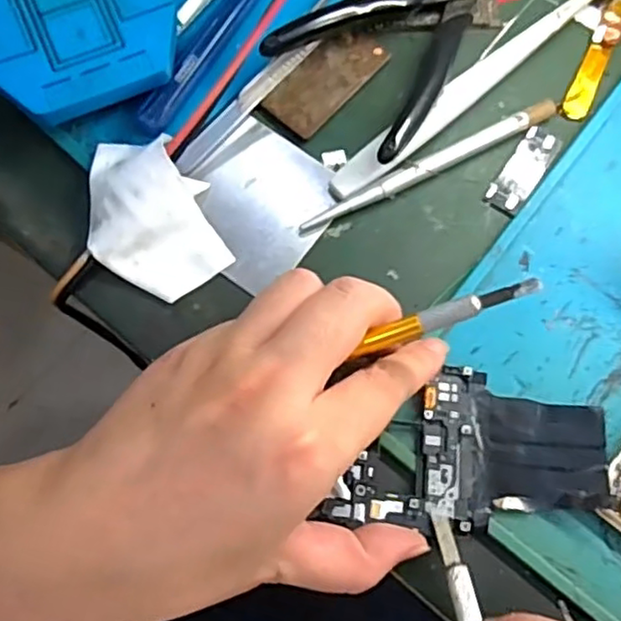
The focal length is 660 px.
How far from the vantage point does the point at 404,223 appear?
29.1 centimetres

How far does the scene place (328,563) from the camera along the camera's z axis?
227mm

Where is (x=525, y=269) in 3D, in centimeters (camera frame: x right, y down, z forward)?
(9.1, -1.8, 28.4)

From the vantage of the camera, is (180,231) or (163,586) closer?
(163,586)

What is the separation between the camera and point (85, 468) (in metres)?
0.21

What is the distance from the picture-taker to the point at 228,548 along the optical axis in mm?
196

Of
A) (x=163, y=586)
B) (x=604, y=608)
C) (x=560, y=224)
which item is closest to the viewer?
(x=163, y=586)

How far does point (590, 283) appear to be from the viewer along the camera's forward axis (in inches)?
11.16

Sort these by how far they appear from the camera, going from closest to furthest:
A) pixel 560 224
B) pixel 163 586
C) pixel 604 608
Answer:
pixel 163 586 → pixel 604 608 → pixel 560 224

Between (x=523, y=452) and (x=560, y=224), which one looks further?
(x=560, y=224)

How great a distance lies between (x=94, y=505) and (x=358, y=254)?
5.76 inches

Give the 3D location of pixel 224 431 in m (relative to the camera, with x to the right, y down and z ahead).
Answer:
(-0.027, 0.037, 0.203)

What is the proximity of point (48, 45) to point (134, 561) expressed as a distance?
8.40 inches

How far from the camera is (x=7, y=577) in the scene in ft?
0.65

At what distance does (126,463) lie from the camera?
20.4cm

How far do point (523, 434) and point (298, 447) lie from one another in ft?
0.36

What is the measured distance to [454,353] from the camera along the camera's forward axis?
272mm

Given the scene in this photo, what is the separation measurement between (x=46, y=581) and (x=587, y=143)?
0.28 metres

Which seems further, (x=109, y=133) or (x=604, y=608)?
(x=109, y=133)

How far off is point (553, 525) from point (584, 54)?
0.703 feet

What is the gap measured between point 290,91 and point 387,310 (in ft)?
0.41

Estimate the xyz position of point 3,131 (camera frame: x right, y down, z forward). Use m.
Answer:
(-0.137, -0.080, 0.292)

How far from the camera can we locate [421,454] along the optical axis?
259 mm
